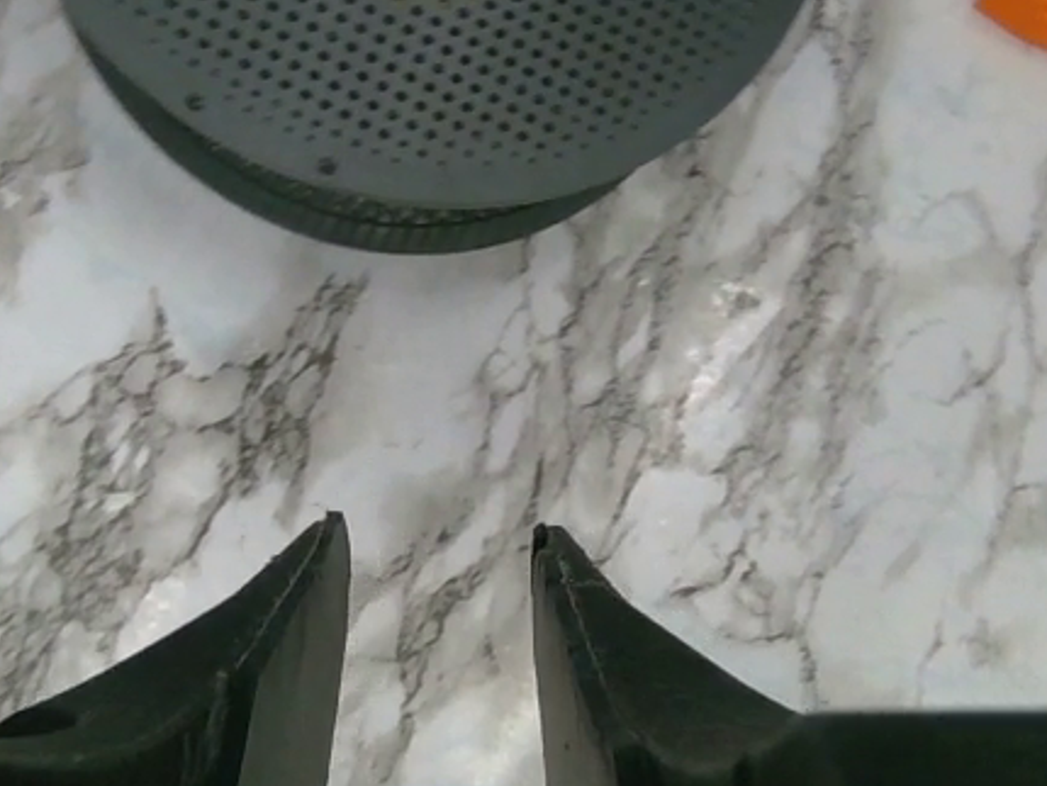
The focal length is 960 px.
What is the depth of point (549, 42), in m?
0.213
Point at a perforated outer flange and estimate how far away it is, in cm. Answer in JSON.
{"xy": [395, 54], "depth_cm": 20.6}
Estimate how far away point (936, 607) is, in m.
0.312
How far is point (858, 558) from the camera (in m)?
0.306
